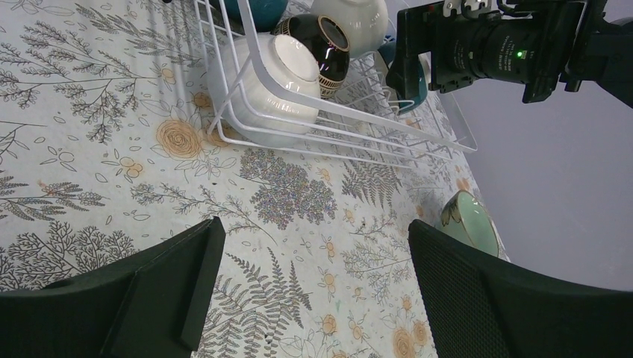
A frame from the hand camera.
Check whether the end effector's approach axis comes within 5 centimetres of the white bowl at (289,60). Yep.
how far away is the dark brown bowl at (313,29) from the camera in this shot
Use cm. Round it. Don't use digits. Thirty-seven centimetres.
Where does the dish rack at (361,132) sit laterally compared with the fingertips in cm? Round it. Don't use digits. Seven centimetres to the right.
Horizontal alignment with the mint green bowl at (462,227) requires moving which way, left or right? Right.
